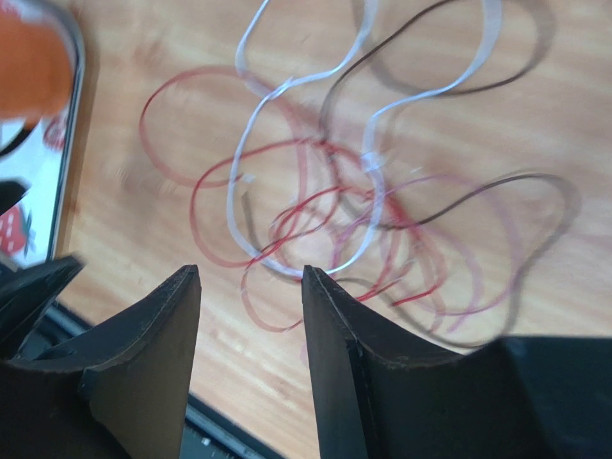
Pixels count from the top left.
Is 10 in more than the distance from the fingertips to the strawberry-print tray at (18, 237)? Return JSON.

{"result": false}

